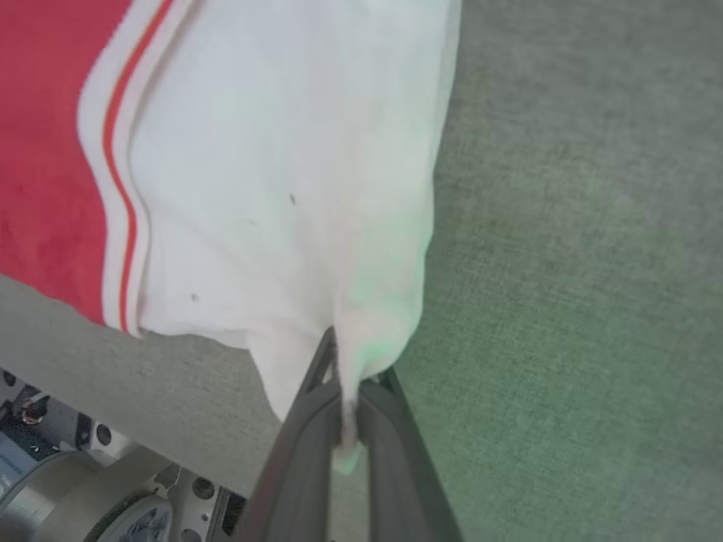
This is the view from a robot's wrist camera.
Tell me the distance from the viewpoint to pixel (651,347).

10.6 cm.

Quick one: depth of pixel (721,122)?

9.4 cm.

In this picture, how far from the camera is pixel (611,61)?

9.8 cm.

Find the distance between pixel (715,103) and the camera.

9.4 cm.

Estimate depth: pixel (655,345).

10.6 cm.

